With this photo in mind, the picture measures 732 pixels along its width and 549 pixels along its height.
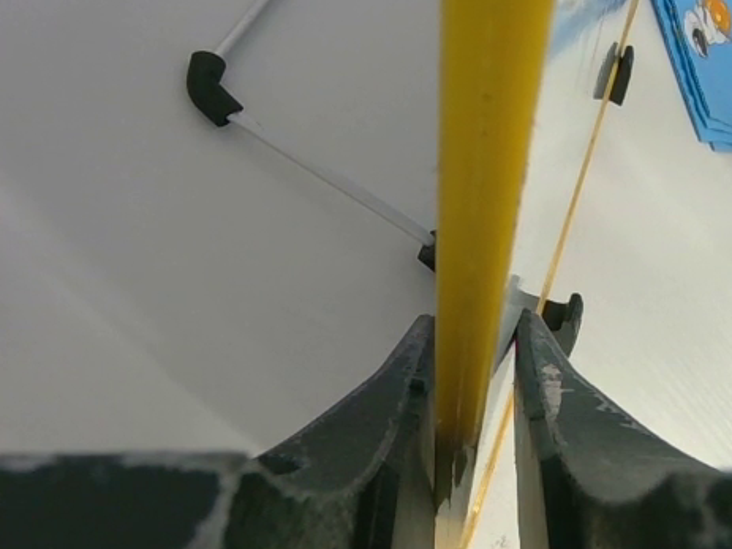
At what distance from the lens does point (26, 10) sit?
0.217m

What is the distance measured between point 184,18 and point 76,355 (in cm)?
11.9

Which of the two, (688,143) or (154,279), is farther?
(688,143)

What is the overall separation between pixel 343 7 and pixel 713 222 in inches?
10.34

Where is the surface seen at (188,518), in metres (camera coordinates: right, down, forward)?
(-0.008, 0.011, 0.034)

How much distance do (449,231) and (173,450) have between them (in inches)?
6.06

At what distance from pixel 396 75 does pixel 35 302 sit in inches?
6.40

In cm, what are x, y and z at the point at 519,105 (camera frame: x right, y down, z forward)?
(1.4, -1.5, 5.9)

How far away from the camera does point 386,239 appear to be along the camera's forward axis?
261mm

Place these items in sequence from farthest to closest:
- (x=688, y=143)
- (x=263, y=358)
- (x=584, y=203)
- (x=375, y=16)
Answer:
(x=688, y=143) → (x=584, y=203) → (x=375, y=16) → (x=263, y=358)

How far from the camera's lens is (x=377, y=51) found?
11.27 inches

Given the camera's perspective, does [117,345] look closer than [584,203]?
Yes

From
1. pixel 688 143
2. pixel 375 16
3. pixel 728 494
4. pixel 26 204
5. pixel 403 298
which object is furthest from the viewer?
pixel 688 143

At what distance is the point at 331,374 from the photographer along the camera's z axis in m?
0.234

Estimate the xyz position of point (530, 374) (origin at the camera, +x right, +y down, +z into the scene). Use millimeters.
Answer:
(25, 15, 103)

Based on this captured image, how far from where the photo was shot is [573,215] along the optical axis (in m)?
0.319

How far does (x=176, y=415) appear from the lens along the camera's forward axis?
206 mm

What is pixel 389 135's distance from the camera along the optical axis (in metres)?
0.277

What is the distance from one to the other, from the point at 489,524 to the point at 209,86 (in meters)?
0.181

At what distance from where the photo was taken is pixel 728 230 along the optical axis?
1.320 ft

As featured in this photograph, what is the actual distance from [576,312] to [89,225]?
0.196m

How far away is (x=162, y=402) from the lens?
0.672 ft

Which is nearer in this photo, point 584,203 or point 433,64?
point 433,64
